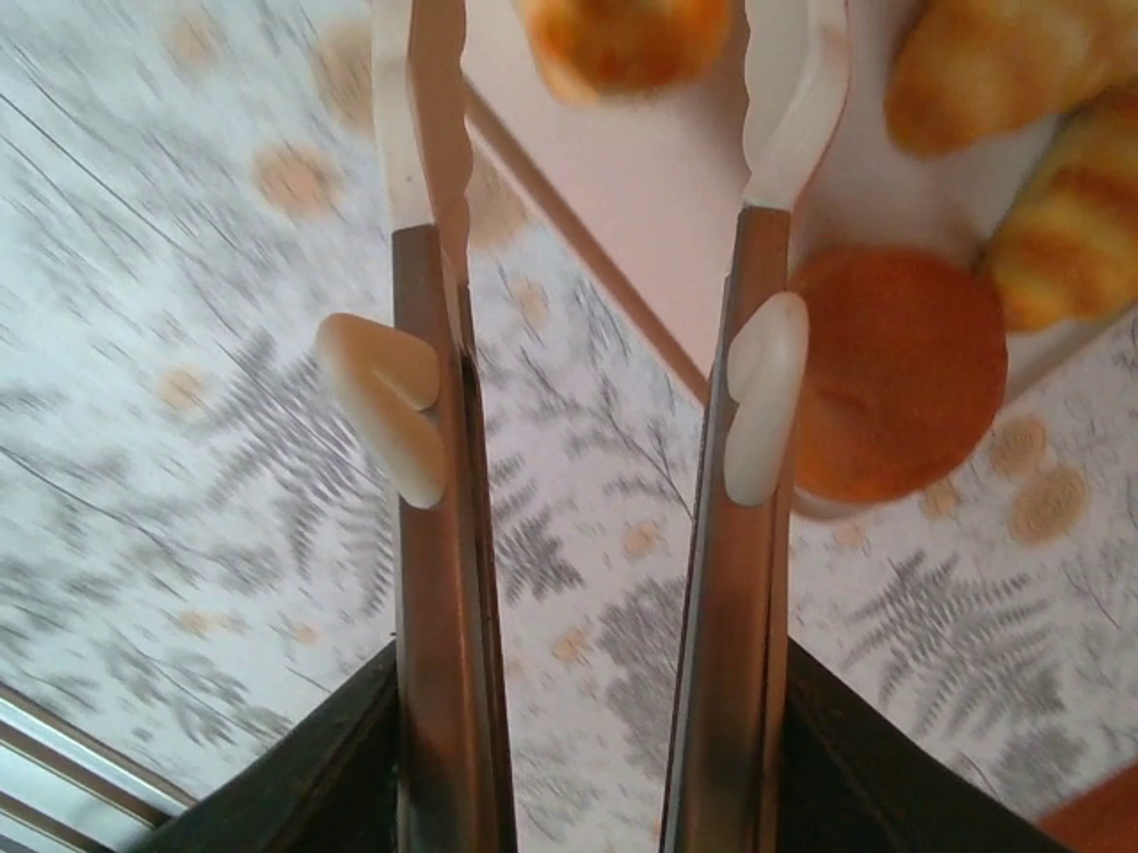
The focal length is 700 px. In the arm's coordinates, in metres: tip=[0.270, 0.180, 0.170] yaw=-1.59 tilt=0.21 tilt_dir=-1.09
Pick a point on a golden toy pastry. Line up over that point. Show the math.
Golden toy pastry: at (598, 48)
Spot straight below the gripper: (586, 664)
Offset right in the image: about 0.028 m
Offset up in the image: about 0.094 m
Image right, in the arm's axes = (cos(yaw), sin(yaw)) = (cos(-1.59), sin(-1.59)) = (-0.019, -1.000)
Image up, in the arm's axes = (-sin(yaw), cos(yaw)) = (1.000, -0.019)
Move = offset right * image right + offset up * image up = 0.028 * (-0.019, -1.000) + 0.094 * (1.000, -0.019) = (0.093, -0.030) m
Target = tip + move = (0.270, 0.180) + (0.093, -0.030) = (0.363, 0.150) m
Distance to move = sqrt(0.093^2 + (-0.030)^2) = 0.098 m
Lined up before the move (within 0.02 m)? 0.098 >= 0.02, so no
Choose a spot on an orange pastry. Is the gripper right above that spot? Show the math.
Orange pastry: at (907, 365)
Spot straight below the gripper: (586, 664)
Offset right in the image: about 0.126 m
Offset up in the image: about 0.004 m
Image right, in the arm's axes = (cos(yaw), sin(yaw)) = (cos(-1.59), sin(-1.59)) = (-0.019, -1.000)
Image up, in the arm's axes = (-sin(yaw), cos(yaw)) = (1.000, -0.019)
Move = offset right * image right + offset up * image up = 0.126 * (-0.019, -1.000) + 0.004 * (1.000, -0.019) = (0.002, -0.126) m
Target = tip + move = (0.270, 0.180) + (0.002, -0.126) = (0.272, 0.054) m
Distance to move = sqrt(0.002^2 + (-0.126)^2) = 0.126 m
Lined up (within 0.02 m)? 0.126 >= 0.02, so no
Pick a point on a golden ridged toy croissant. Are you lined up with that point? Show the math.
Golden ridged toy croissant: at (1060, 258)
Spot straight below the gripper: (586, 664)
Offset right in the image: about 0.191 m
Offset up in the image: about 0.033 m
Image right, in the arm's axes = (cos(yaw), sin(yaw)) = (cos(-1.59), sin(-1.59)) = (-0.019, -1.000)
Image up, in the arm's axes = (-sin(yaw), cos(yaw)) = (1.000, -0.019)
Move = offset right * image right + offset up * image up = 0.191 * (-0.019, -1.000) + 0.033 * (1.000, -0.019) = (0.029, -0.192) m
Target = tip + move = (0.270, 0.180) + (0.029, -0.192) = (0.299, -0.012) m
Distance to move = sqrt(0.029^2 + (-0.192)^2) = 0.194 m
Lined up (within 0.02 m)? 0.194 >= 0.02, so no
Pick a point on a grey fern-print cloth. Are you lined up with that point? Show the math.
Grey fern-print cloth: at (196, 542)
Spot straight below the gripper: (586, 664)
Offset right in the image: about -0.115 m
Offset up in the image: about -0.063 m (measured parallel to the ground, though from here the point appears above the landing spot)
Image right, in the arm's axes = (cos(yaw), sin(yaw)) = (cos(-1.59), sin(-1.59)) = (-0.019, -1.000)
Image up, in the arm's axes = (-sin(yaw), cos(yaw)) = (1.000, -0.019)
Move = offset right * image right + offset up * image up = -0.115 * (-0.019, -1.000) + (-0.063) * (1.000, -0.019) = (-0.061, 0.116) m
Target = tip + move = (0.270, 0.180) + (-0.061, 0.116) = (0.209, 0.296) m
Distance to move = sqrt((-0.061)^2 + 0.116^2) = 0.131 m
Lined up (within 0.02 m)? 0.131 >= 0.02, so no
